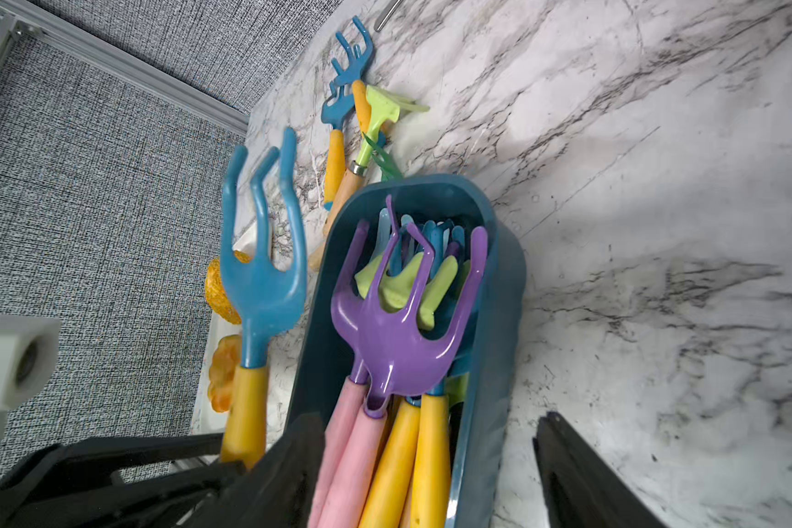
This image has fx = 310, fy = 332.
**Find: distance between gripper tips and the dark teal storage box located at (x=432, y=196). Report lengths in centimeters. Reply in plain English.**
Distance from the claw tips to the dark teal storage box located at (x=432, y=196) is estimated at 14.4 cm.

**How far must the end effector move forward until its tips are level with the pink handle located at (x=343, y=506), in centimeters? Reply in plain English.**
The approach-axis offset between the TCP and the pink handle located at (x=343, y=506) is 3.9 cm.

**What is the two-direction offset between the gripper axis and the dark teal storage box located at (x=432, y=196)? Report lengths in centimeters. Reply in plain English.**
To center the dark teal storage box located at (x=432, y=196) on the tool axis, the gripper moves 0.1 cm right and 3.0 cm up.

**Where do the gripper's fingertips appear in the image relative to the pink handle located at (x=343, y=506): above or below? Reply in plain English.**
In the image, the gripper's fingertips are above the pink handle located at (x=343, y=506).

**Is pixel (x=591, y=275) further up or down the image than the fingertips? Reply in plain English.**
In the image, pixel (x=591, y=275) appears further up.

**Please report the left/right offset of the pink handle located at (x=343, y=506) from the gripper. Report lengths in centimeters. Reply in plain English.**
In the left-right direction, the pink handle located at (x=343, y=506) is displaced from the claw by 5.1 cm left.

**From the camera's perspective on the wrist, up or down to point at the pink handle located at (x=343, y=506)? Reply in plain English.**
For the fingers to point right at the pink handle located at (x=343, y=506), the wrist-cam view says move down.

